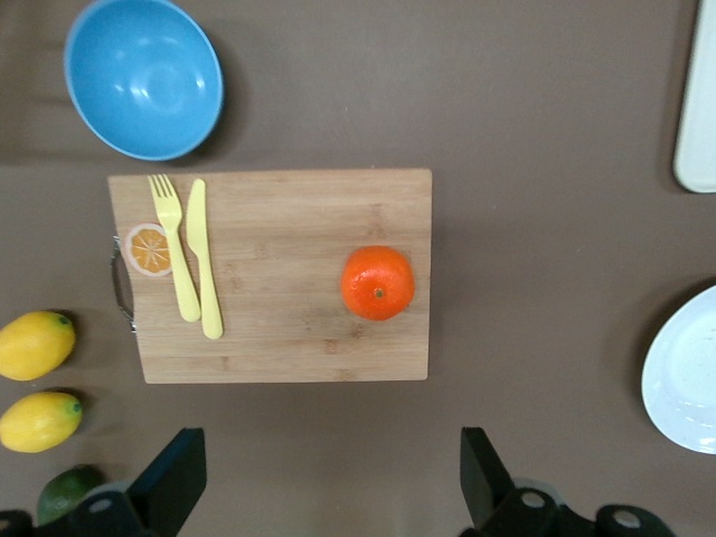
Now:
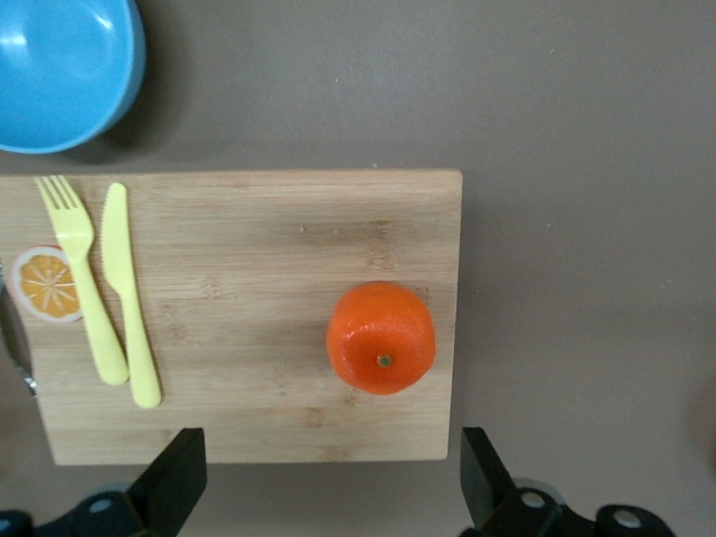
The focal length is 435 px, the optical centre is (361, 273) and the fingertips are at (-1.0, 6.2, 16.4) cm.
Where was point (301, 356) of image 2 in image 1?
[322, 300]
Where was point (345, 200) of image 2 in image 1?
[352, 190]
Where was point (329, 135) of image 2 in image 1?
[341, 146]
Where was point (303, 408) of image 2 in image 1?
[323, 340]
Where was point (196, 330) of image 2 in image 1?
[248, 282]
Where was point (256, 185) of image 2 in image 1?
[292, 179]
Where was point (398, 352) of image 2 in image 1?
[388, 289]
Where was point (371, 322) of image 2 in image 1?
[369, 268]
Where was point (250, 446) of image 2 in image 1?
[284, 370]
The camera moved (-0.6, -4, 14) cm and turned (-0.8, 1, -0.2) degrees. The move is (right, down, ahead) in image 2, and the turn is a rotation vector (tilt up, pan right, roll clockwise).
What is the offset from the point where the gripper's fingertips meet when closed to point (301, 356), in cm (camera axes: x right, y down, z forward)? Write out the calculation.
Same point in image 1: (322, 300)
Lens distortion: small
Corrected for the turn = (322, 300) rotated by (0.8, -1, 0.2) degrees = (314, 294)
Disparity in y = 294 − 356 = -62 px
Pixels from centre = 294 − 273 = 21 px
Depth = (focal length × move down − pixels from centre × move ahead) / disparity = (435 × (-4) − 21 × 14) / (-62) = (-1740 − 294) / (-62) = -2034 / (-62) = 32.8 cm
Right of the camera = (x − centre x) × depth / focal length = (301 − 361) × 32.8 / 435 = -4.5 cm
Down from the camera = (y − centre y) × depth / focal length = (356 − 273) × 32.8 / 435 = 6.3 cm
Offset = (right, down, depth) − fingertips = (-4.5, 6.3, 32.8) − (-1.0, 6.2, 16.4) = (-3.5, 0.1, 16.4) cm
If I closed now, would that point be between the fingertips? no
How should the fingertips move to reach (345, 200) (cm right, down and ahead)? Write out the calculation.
Same point in image 1: (352, 190)
Lens distortion: small
Corrected for the turn = (352, 190) rotated by (0.8, -1, 0.2) degrees = (345, 184)
Disparity in y = 184 − 200 = -16 px
Pixels from centre = 184 − 273 = -89 px
Depth = (focal length × move down − pixels from centre × move ahead) / disparity = (435 × (-4) − (-89) × 14) / (-16) = (-1740 − (-1246)) / (-16) = -494 / (-16) = 30.9 cm
Right of the camera = (x − centre x) × depth / focal length = (345 − 361) × 30.9 / 435 = -1.1 cm
Down from the camera = (y − centre y) × depth / focal length = (200 − 273) × 30.9 / 435 = -5.2 cm
Offset = (right, down, depth) − fingertips = (-1.1, -5.2, 30.9) − (-1.0, 6.2, 16.4) = (-0.1, -11.4, 14.5) cm
If I closed now, would that point be between the fingertips? no
